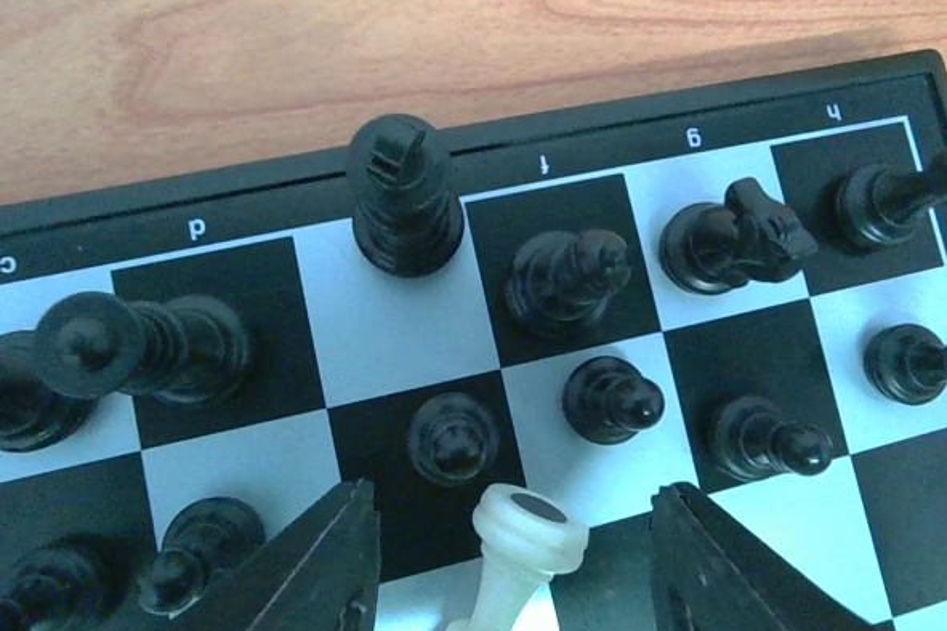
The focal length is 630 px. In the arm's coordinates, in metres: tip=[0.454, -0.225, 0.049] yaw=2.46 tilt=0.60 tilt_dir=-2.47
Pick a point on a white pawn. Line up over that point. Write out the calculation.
White pawn: at (532, 542)
Spot straight below the gripper: (516, 524)
Gap right in the picture ~ 0.002 m
Gap up in the picture ~ -0.002 m
Picture right, in the arm's axes = (cos(yaw), sin(yaw)) = (cos(2.46), sin(2.46)) = (-0.777, 0.630)
Picture up, in the arm's axes = (-sin(yaw), cos(yaw)) = (-0.630, -0.777)
Move = gap right * picture right + gap up * picture up = 0.002 * (-0.777, 0.630) + (-0.002) * (-0.630, -0.777) = (0.000, 0.003) m
Goal = tip + move = (0.454, -0.225) + (0.000, 0.003) = (0.454, -0.222) m
Length of the move = sqrt(0.000**2 + 0.003**2) = 0.003 m
Already lined up (within 0.02 m)? 0.003 < 0.02, so yes
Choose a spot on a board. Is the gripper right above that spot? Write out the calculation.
Board: at (906, 529)
Spot straight below the gripper: (516, 524)
Gap right in the picture ~ 0.079 m
Gap up in the picture ~ -0.007 m
Picture right, in the arm's axes = (cos(yaw), sin(yaw)) = (cos(2.46), sin(2.46)) = (-0.777, 0.630)
Picture up, in the arm's axes = (-sin(yaw), cos(yaw)) = (-0.630, -0.777)
Move = gap right * picture right + gap up * picture up = 0.079 * (-0.777, 0.630) + (-0.007) * (-0.630, -0.777) = (-0.057, 0.055) m
Goal = tip + move = (0.454, -0.225) + (-0.057, 0.055) = (0.397, -0.170) m
Length of the move = sqrt((-0.057)**2 + 0.055**2) = 0.079 m
Lined up (within 0.02 m)? 0.079 >= 0.02, so no
